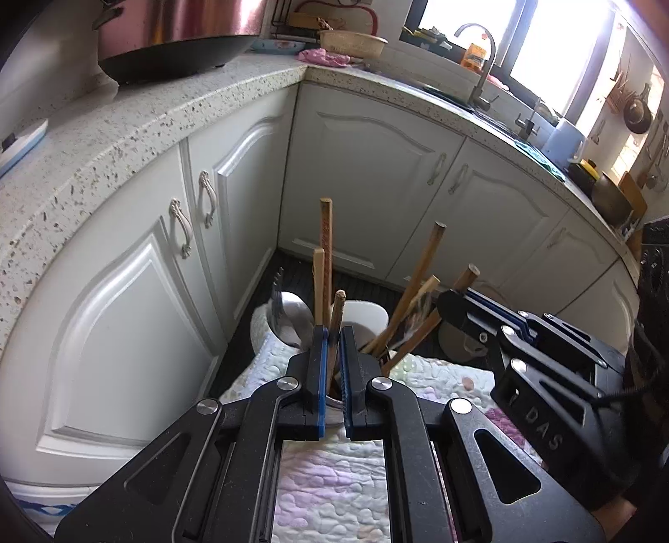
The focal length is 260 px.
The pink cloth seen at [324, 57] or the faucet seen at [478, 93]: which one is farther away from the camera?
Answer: The faucet is the more distant one.
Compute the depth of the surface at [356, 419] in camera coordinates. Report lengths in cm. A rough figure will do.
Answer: Its depth is about 7 cm.
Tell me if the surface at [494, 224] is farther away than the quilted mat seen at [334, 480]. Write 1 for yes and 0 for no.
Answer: 1
